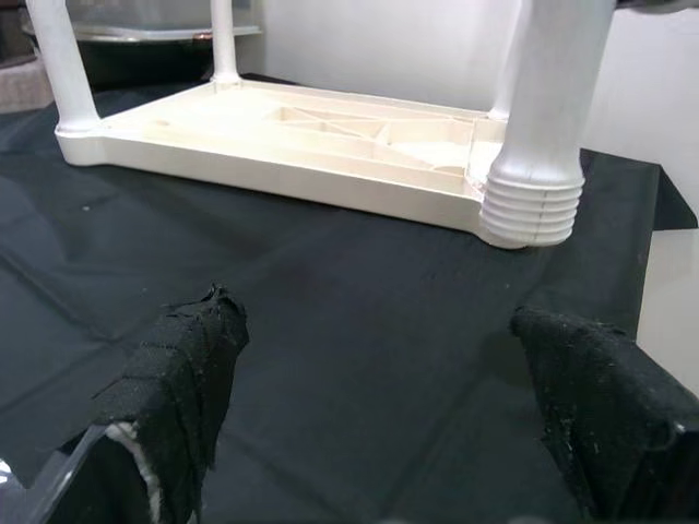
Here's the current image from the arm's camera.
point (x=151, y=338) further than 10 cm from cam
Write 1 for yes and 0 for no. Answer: 0
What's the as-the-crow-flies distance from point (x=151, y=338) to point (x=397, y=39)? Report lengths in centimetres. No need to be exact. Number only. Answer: 82
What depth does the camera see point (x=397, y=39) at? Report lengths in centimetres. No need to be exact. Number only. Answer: 78
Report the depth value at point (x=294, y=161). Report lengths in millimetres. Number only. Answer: 457
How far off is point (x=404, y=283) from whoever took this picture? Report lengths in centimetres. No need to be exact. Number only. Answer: 34
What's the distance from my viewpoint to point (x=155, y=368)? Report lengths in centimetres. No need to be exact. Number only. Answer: 7
